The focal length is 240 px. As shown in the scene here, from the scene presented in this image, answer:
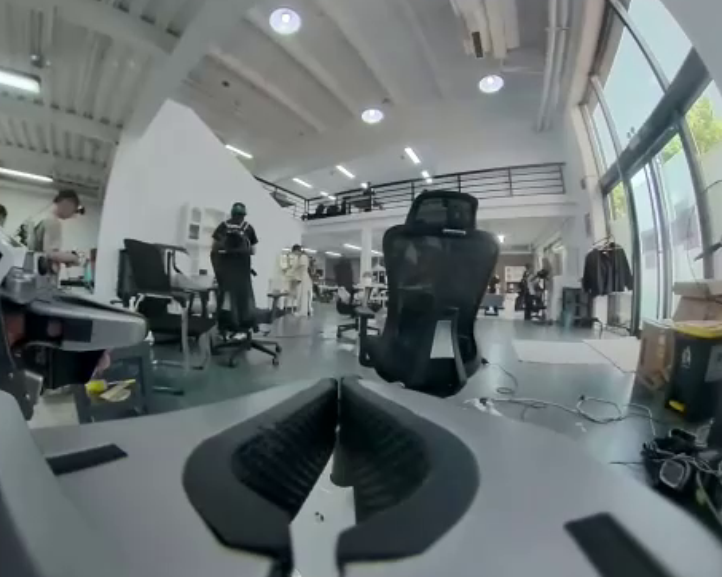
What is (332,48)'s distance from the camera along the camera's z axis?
386.8 cm

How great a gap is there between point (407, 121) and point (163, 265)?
22.987ft

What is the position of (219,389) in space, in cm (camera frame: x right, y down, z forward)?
(-99.8, 75.0, 152.7)

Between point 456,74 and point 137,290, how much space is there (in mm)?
7100

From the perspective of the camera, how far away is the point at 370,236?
22.031 feet

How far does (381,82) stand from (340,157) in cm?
247.1

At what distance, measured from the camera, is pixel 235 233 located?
1.923 metres

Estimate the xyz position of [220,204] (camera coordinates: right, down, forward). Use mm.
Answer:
(-2557, -1495, 3817)

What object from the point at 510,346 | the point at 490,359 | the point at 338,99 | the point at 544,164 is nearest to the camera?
the point at 490,359

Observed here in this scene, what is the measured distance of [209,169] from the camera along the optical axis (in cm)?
350.3

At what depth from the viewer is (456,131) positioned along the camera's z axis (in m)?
5.607

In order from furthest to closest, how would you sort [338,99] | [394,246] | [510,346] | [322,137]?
1. [322,137]
2. [338,99]
3. [510,346]
4. [394,246]

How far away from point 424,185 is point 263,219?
4408 millimetres

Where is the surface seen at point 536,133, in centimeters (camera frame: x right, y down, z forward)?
(468.6, -389.1, 484.6)

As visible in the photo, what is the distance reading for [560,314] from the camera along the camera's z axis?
15.720ft

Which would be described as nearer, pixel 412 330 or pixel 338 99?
pixel 412 330

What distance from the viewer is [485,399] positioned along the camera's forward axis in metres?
1.536

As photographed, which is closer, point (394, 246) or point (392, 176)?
point (394, 246)

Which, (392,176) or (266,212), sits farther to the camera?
(392,176)

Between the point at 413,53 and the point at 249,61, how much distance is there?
12.888 ft

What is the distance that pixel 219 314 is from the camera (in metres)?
1.993

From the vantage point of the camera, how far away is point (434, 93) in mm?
5214

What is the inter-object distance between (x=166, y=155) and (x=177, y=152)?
24.2 centimetres
